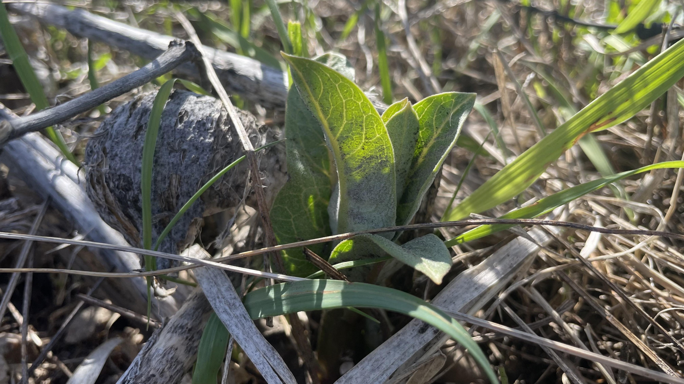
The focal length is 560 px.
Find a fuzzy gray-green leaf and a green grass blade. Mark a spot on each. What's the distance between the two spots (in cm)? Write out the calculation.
Fuzzy gray-green leaf: at (306, 178), depth: about 20.5 cm
Green grass blade: at (148, 177), depth: about 18.5 cm
Difference across the image: about 5.1 cm
Depth difference = 20.5 - 18.5 = 2.0 cm
Distance = sqrt(difference across the image^2 + depth difference^2) = sqrt(5.1^2 + 2.0^2) = 5.5 cm
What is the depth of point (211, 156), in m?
0.19
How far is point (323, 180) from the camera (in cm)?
21.1
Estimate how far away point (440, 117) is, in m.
0.19
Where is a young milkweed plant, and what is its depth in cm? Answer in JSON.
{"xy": [361, 166], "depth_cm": 18.2}
